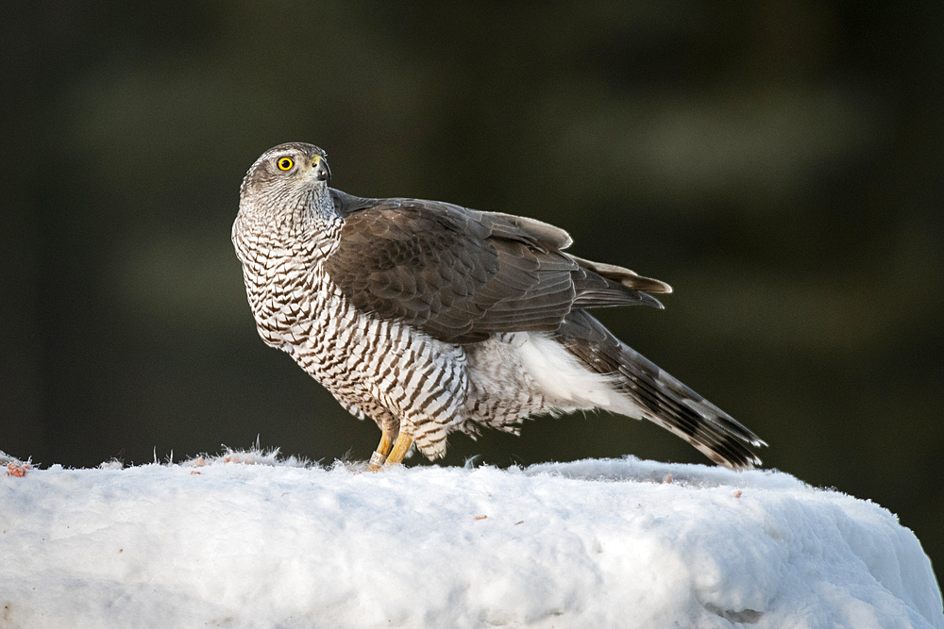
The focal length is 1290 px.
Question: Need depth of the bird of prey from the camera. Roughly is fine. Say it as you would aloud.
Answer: One thousand seventy-seven millimetres

